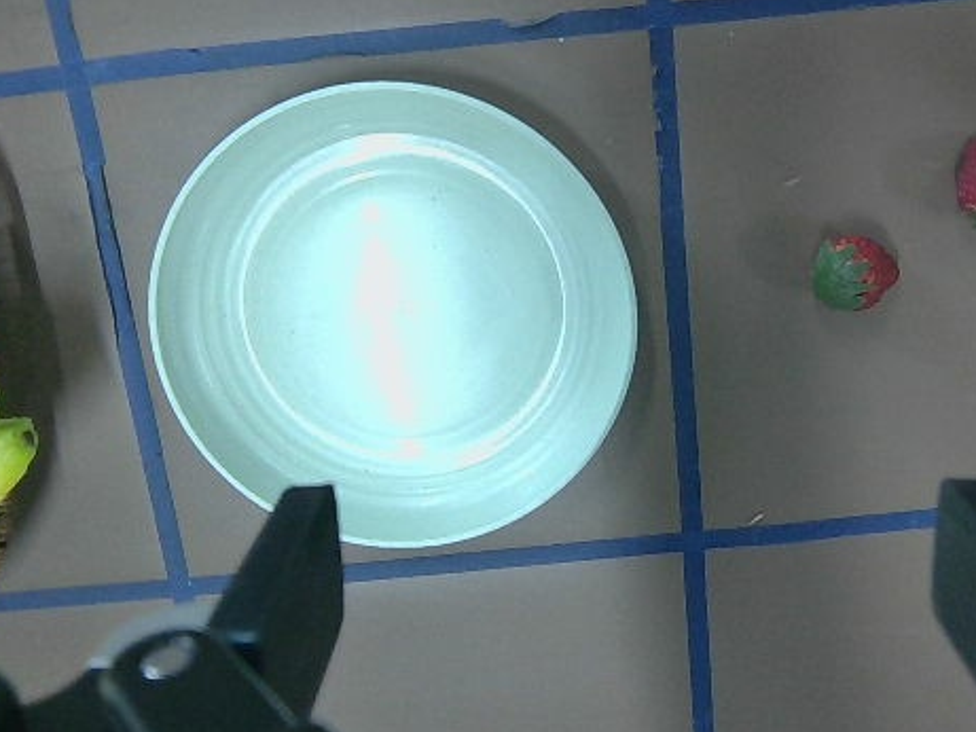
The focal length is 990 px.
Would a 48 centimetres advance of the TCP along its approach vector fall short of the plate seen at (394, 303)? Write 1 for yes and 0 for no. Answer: 0
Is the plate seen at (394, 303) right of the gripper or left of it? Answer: left
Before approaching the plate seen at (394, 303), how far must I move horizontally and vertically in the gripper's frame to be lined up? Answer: left 9.0 centimetres, then down 3.2 centimetres
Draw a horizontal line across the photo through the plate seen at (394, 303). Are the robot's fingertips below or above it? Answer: below
